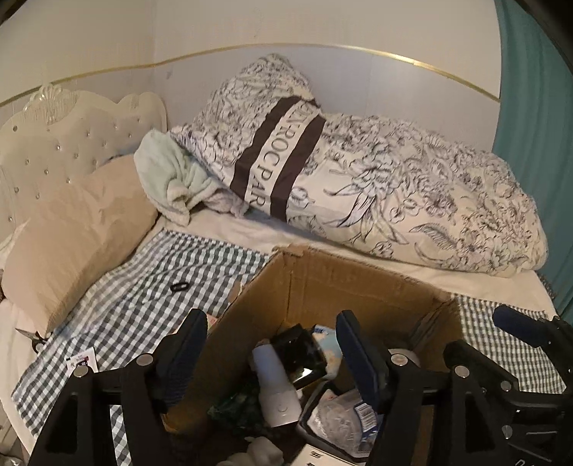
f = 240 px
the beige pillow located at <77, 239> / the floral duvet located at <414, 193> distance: 716 mm
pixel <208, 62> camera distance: 1070 mm
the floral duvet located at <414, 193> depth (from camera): 462 mm
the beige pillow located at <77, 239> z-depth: 335 mm
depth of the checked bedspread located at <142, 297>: 358 mm
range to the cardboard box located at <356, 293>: 276 mm
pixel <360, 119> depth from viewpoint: 701 mm
